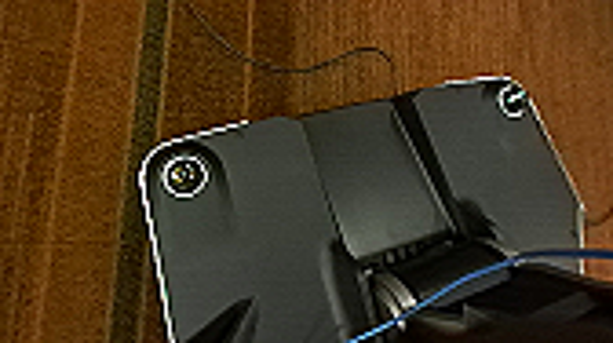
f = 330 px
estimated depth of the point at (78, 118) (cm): 63
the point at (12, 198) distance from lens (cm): 62
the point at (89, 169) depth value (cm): 62
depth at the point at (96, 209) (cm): 62
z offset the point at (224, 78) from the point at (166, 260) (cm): 32
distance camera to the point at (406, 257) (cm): 47
